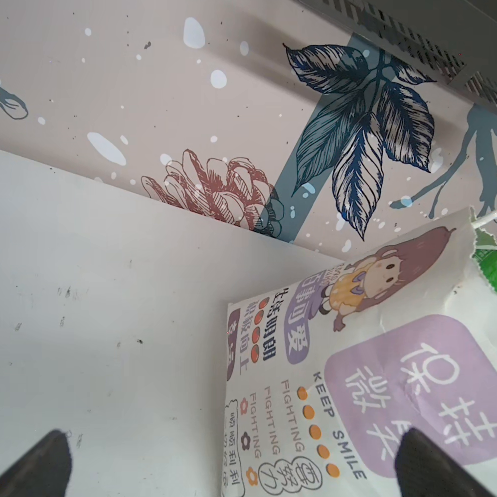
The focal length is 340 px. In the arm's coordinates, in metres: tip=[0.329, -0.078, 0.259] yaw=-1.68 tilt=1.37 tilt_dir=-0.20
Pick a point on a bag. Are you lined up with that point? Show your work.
Bag: at (428, 376)
Going straight down, the gripper lands: below the image
Offset right in the image ≈ 0.104 m
Offset up in the image ≈ 0.047 m
Image right, in the arm's axes = (cos(yaw), sin(yaw)) = (cos(-1.68), sin(-1.68)) = (-0.109, -0.994)
Image up, in the arm's axes = (-sin(yaw), cos(yaw)) = (0.994, -0.109)
Move = offset right × image right + offset up × image up = 0.104 × (-0.109, -0.994) + 0.047 × (0.994, -0.109) = (0.035, -0.108) m
Goal = tip + move = (0.329, -0.078) + (0.035, -0.108) = (0.364, -0.186) m
Distance to move = √(0.035² + (-0.108)²) = 0.114 m
Lined up (within 0.02 m)? 0.114 ≥ 0.02, so no
